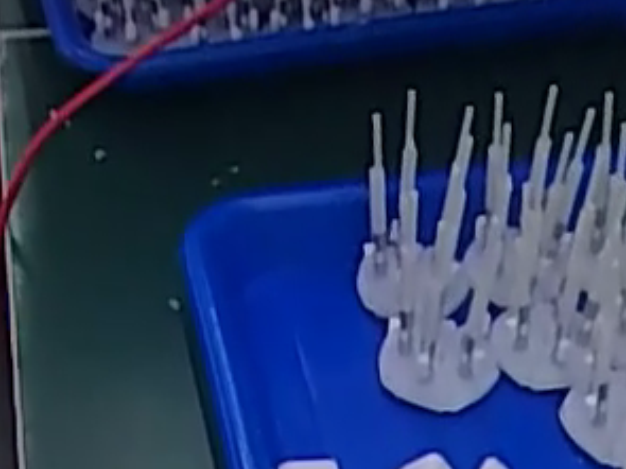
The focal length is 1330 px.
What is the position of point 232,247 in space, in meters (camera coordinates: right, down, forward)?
(-0.029, 0.005, 0.474)

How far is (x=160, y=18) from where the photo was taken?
0.589 meters

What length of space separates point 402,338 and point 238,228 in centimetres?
7.7

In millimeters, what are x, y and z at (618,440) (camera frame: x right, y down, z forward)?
(97, 65, 419)

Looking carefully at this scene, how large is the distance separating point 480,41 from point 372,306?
7.06 inches

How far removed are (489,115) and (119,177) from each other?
167mm

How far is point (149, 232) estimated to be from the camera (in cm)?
52.8

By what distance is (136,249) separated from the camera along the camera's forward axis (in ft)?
1.749

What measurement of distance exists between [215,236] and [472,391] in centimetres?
10.8

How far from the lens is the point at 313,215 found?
482 mm

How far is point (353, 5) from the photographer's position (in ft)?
2.007

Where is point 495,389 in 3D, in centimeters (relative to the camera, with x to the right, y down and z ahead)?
(6.1, 5.2, 44.1)

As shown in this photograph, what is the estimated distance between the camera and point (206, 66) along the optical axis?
0.576 m

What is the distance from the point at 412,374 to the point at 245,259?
0.262ft

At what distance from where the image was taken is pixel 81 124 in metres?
0.542

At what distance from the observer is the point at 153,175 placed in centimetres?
54.2

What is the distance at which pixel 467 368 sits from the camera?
43.2 centimetres
